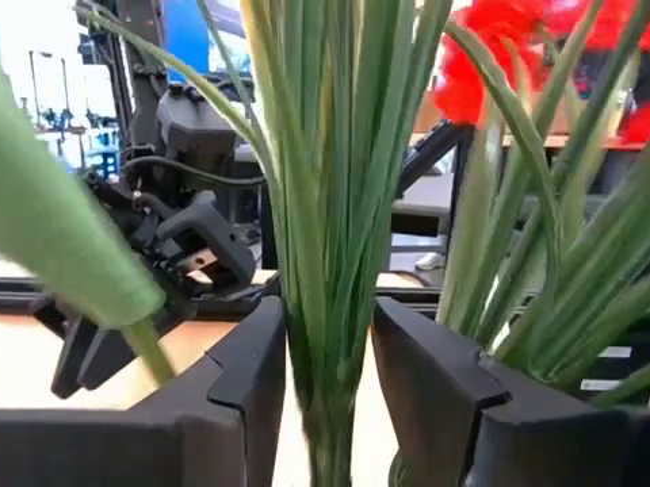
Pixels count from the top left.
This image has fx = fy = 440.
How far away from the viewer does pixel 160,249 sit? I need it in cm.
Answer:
28.1cm or so.
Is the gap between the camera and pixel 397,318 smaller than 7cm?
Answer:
no
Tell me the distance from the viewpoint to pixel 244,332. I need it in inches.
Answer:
3.2in or so.
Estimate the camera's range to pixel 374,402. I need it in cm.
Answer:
It's 36.9cm away.
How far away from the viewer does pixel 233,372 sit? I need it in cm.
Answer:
I'd estimate 6.6cm.
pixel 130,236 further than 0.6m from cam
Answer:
no
